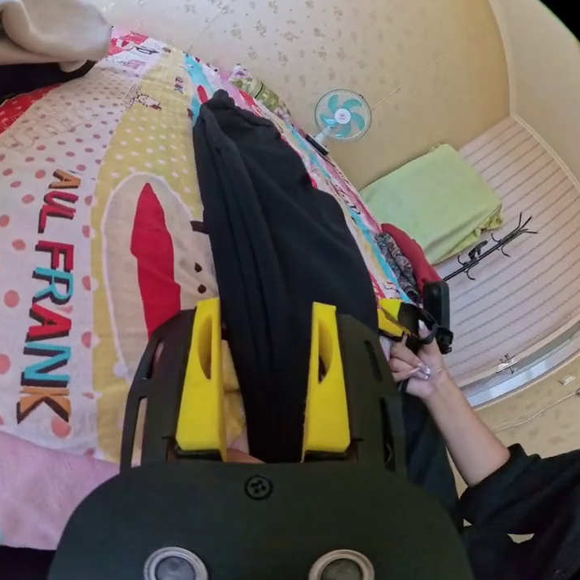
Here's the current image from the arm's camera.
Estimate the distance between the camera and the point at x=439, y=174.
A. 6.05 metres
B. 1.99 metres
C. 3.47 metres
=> B
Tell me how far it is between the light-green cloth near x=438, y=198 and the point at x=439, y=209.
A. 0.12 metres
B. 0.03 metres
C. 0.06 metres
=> A
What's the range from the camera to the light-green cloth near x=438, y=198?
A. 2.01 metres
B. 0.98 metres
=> A
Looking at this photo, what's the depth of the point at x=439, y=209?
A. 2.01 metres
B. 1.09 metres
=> A
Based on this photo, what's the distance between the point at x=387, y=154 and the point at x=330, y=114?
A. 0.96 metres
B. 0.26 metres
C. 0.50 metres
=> A
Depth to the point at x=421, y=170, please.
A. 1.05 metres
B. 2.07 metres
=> B
